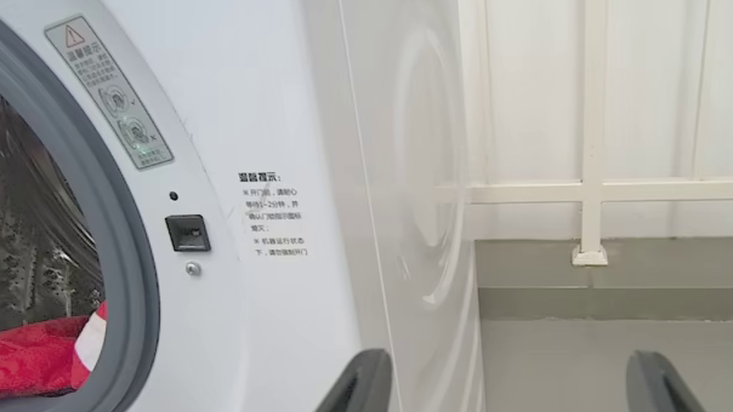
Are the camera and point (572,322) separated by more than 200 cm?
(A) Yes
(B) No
B
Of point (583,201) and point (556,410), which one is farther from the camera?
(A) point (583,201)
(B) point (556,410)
A
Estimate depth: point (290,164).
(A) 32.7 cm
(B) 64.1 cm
A
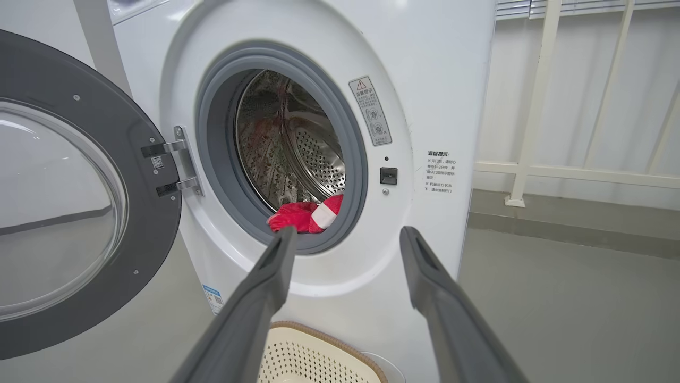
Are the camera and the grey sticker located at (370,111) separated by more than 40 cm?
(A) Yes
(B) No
B
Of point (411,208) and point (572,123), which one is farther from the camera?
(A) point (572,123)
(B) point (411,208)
A
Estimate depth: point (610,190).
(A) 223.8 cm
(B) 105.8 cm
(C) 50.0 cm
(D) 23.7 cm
B
